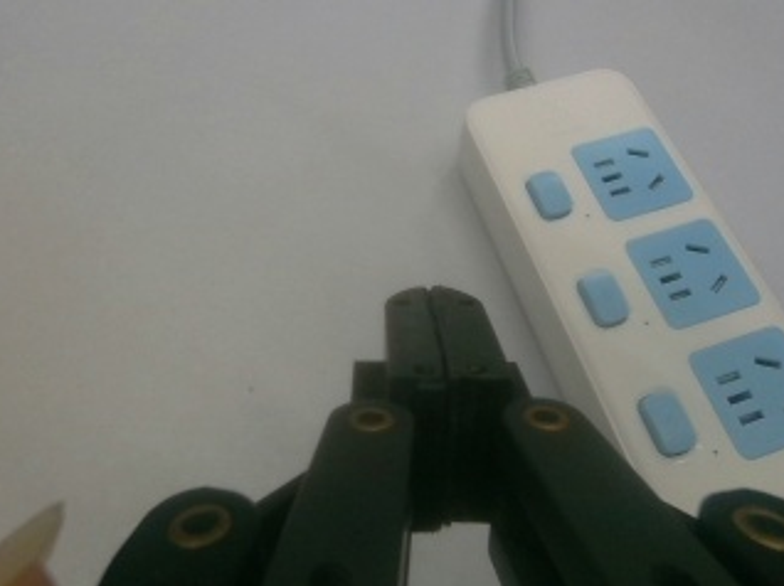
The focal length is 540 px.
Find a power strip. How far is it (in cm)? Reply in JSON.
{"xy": [681, 360], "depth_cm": 16.6}
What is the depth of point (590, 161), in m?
0.20
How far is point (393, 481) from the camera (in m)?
0.06
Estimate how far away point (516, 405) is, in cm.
7.5
